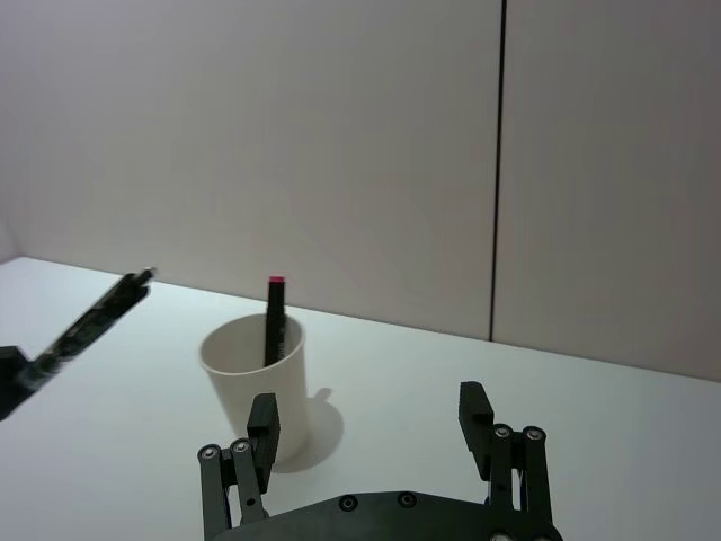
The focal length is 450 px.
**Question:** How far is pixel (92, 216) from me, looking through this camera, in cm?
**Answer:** 75.7

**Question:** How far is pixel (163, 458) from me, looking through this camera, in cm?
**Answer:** 42.1

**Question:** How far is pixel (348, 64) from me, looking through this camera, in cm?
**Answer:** 45.9

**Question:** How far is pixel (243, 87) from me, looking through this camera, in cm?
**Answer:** 52.5

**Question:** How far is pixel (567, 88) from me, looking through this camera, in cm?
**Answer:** 38.0

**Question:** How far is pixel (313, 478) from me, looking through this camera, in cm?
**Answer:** 38.7

